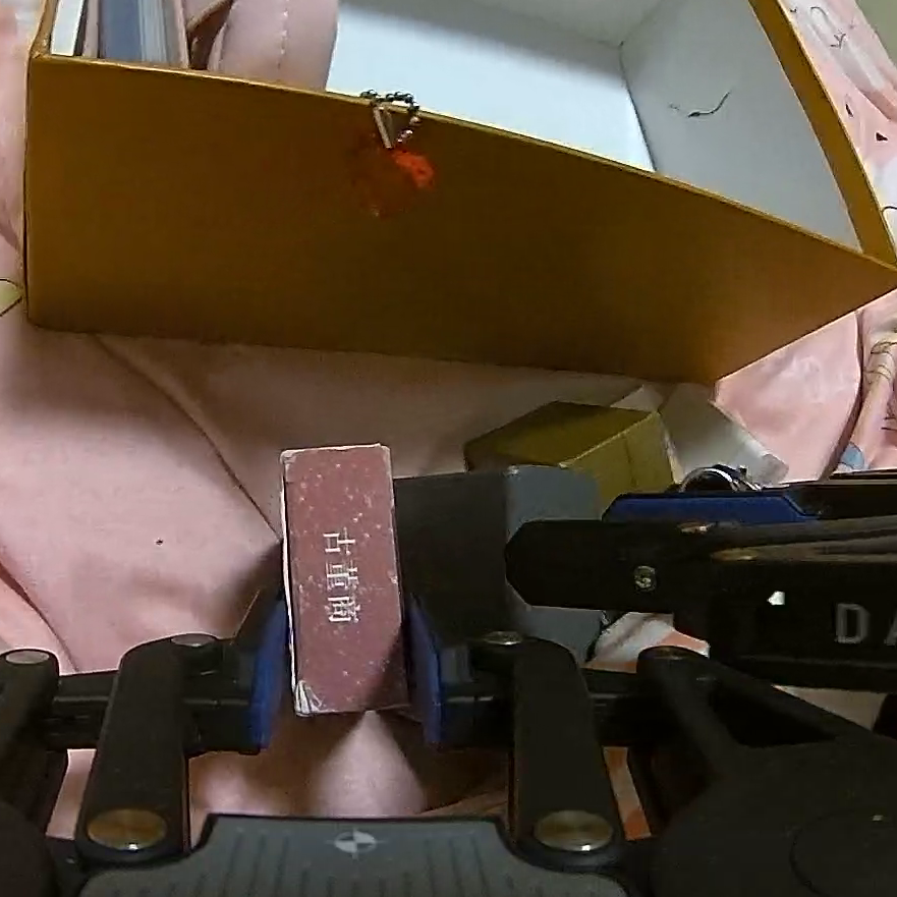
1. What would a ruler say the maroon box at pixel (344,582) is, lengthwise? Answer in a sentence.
It's about 4.8 centimetres long.
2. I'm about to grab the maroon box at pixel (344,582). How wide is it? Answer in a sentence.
I'd put it at 2.0 centimetres.
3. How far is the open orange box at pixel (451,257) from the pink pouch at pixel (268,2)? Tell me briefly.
Looks like 8.3 centimetres.
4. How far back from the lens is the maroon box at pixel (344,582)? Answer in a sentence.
Its depth is about 13.6 centimetres.
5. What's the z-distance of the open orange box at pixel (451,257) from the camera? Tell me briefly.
19.7 centimetres from the camera.
